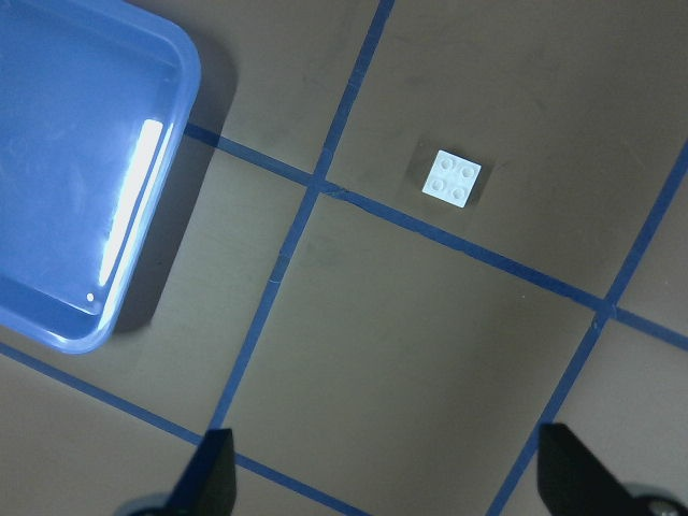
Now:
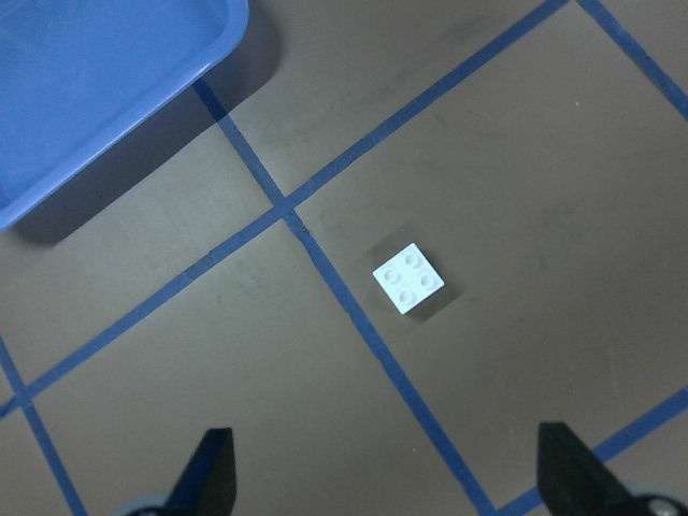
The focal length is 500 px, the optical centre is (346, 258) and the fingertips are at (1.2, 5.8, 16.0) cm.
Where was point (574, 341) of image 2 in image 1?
[595, 149]
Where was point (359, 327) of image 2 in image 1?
[431, 236]
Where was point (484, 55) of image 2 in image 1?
out of view
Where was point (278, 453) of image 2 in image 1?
[425, 358]
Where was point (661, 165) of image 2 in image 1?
out of view
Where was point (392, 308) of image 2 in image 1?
[450, 208]
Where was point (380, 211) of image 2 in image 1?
[394, 139]
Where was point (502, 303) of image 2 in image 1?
[528, 154]
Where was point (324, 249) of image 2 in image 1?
[369, 196]
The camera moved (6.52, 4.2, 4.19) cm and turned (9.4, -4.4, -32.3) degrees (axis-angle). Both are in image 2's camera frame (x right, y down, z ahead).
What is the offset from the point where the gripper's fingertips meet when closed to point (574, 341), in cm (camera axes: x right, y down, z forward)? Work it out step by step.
Same point in image 1: (595, 149)
Lens distortion: small
Corrected for the turn = (595, 149) rotated by (-9.4, 4.4, 32.3) degrees = (642, 392)
Disparity in x = 642 − 574 = 68 px
Pixels from centre = 642 − 346 = 296 px
Depth = (focal length × move right − pixels from centre × move ahead) ÷ disparity = (500 × 6.52 − 296 × 4.19) ÷ 68 = (3260 − 1240.24) ÷ 68 = 2019.76 ÷ 68 = 29.7 cm
Right of the camera = (x − centre x) × depth ÷ focal length = (574 − 346) × 29.7 ÷ 500 = 13.5 cm
Down from the camera = (y − centre y) × depth ÷ focal length = (341 − 258) × 29.7 ÷ 500 = 4.9 cm
Offset = (right, down, depth) − fingertips = (13.5, 4.9, 29.7) − (1.2, 5.8, 16.0) = (12.3, -0.9, 13.7) cm
Would closing now pinch that exact spot? no
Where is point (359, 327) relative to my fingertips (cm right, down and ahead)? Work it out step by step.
Same point in image 1: (431, 236)
Lens distortion: small
Corrected for the turn = (431, 236) rotated by (-9.4, 4.4, 32.3) degrees = (446, 376)
Disparity in x = 446 − 359 = 87 px
Pixels from centre = 446 − 346 = 100 px
Depth = (focal length × move right − pixels from centre × move ahead) ÷ disparity = (500 × 6.52 − 100 × 4.19) ÷ 87 = (3260 − 419) ÷ 87 = 2841 ÷ 87 = 32.7 cm
Right of the camera = (x − centre x) × depth ÷ focal length = (359 − 346) × 32.7 ÷ 500 = 0.9 cm
Down from the camera = (y − centre y) × depth ÷ focal length = (327 − 258) × 32.7 ÷ 500 = 4.5 cm
Offset = (right, down, depth) − fingertips = (0.9, 4.5, 32.7) − (1.2, 5.8, 16.0) = (-0.3, -1.3, 16.7) cm
Would closing now pinch that exact spot? no
